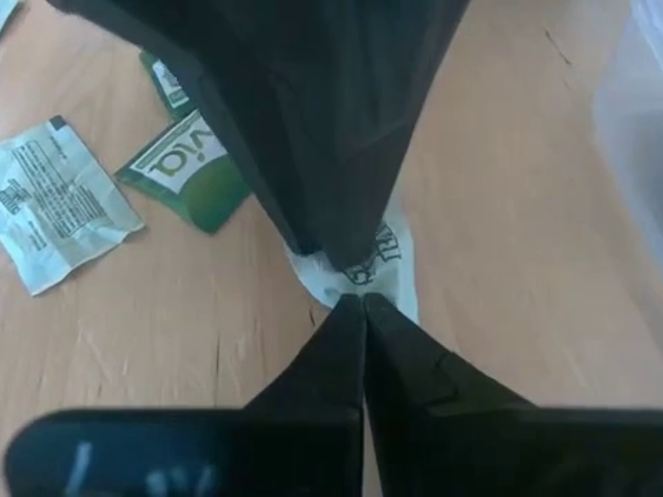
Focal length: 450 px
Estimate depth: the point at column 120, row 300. 11.6 cm
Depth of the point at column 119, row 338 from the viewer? 11.1 cm
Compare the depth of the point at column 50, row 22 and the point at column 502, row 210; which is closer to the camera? the point at column 502, row 210
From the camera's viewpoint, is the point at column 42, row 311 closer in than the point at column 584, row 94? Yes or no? yes
